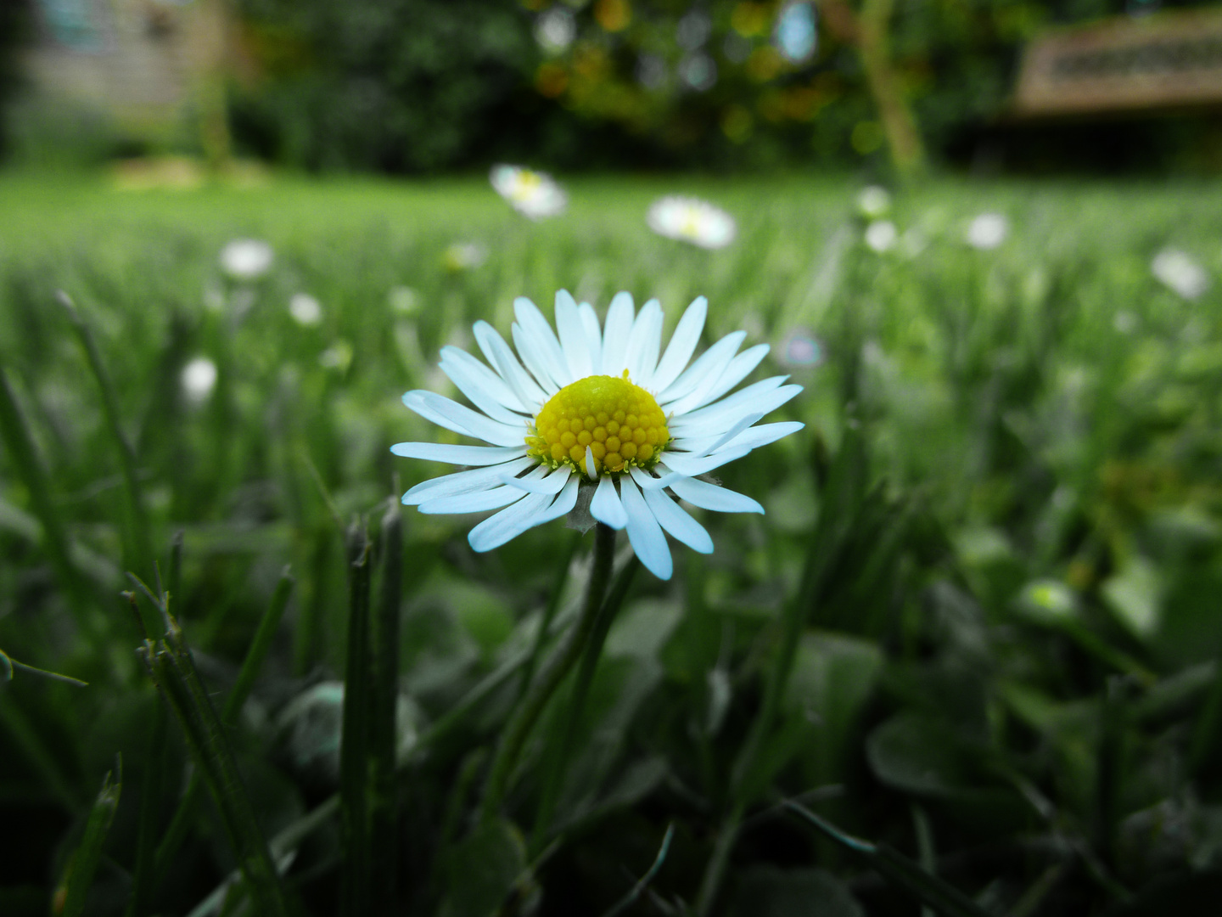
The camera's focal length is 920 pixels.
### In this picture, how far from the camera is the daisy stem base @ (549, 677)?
Close to 5.3 centimeters.

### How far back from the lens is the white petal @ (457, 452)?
5.3 centimeters, roughly.

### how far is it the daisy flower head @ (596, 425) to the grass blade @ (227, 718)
Just about 2.6 centimeters.

